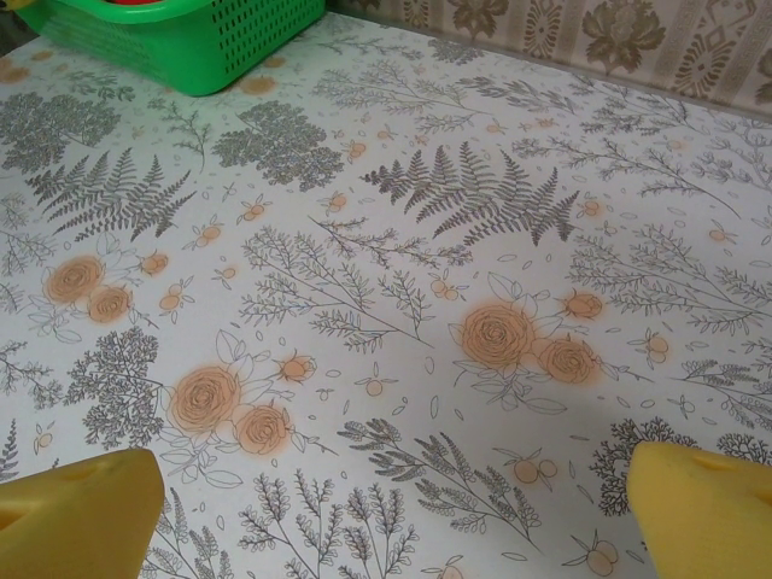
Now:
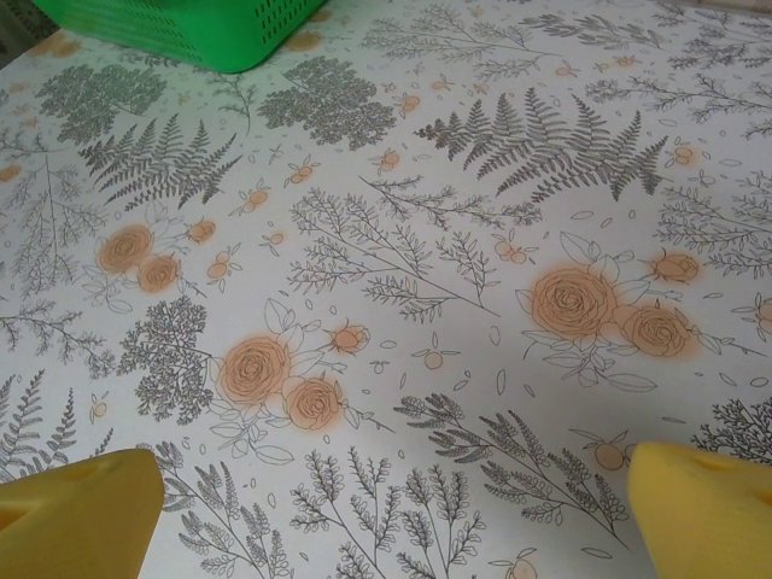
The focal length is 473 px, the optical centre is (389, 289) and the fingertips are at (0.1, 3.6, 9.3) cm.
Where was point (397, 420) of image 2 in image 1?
[340, 444]
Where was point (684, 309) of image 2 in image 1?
[590, 341]
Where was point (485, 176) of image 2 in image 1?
[423, 220]
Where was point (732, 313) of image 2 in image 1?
[628, 345]
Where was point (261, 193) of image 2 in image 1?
[214, 229]
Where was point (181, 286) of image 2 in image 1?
[133, 317]
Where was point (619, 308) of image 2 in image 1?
[536, 340]
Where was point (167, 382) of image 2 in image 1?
[116, 412]
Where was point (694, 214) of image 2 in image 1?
[599, 259]
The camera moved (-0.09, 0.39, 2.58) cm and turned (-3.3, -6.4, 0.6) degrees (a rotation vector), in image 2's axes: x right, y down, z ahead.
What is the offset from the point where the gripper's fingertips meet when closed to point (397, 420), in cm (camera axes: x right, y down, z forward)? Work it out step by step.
Match in image 1: (340, 444)
Lens distortion: small
With the camera's turn undone = (340, 444) rotated by (3.3, 6.4, -0.6) degrees = (395, 414)
Parallax in y = 414 - 420 = -6 px, too small to triangulate
Estimated depth ≈ 22.7 cm
Right of the camera = (x - centre x) · depth / focal length = (397 - 389) · 22.7 / 473 = 0.4 cm
Down from the camera = (y - centre y) · depth / focal length = (420 - 289) · 22.7 / 473 = 6.3 cm
Offset = (right, down, depth) - fingertips = (0.4, 6.3, 22.7) - (0.1, 3.6, 9.3) = (0.3, 2.7, 13.4) cm
Between the fingers? no
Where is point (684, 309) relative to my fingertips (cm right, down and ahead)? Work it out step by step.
Match in image 1: (590, 341)
Lens distortion: small, but the shift is too small to rely on once the turn is undone
Estimated depth ≈ 22.9 cm
Right of the camera ≈ 14.5 cm
Down from the camera ≈ 1.0 cm
Offset = (right, down, depth) - fingertips = (14.5, 1.0, 22.9) - (0.1, 3.6, 9.3) = (14.4, -2.6, 13.6) cm
Between the fingers? no
